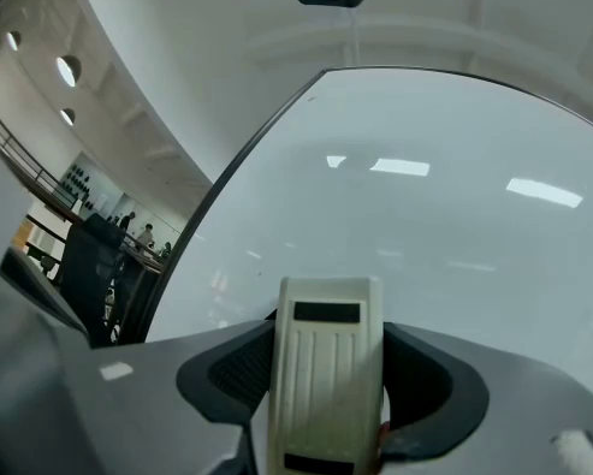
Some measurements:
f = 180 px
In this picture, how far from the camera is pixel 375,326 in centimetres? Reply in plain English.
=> From where the picture was taken, pixel 375,326 is about 8.1 centimeters away.
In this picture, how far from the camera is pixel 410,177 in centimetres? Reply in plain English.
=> From where the picture was taken, pixel 410,177 is about 14.9 centimeters away.
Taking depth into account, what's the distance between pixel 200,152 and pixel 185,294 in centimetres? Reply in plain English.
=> The direct distance between pixel 200,152 and pixel 185,294 works out to 287.4 centimeters.
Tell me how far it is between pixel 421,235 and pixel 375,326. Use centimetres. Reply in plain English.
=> A straight line from pixel 421,235 to pixel 375,326 would be 8.6 centimeters long.
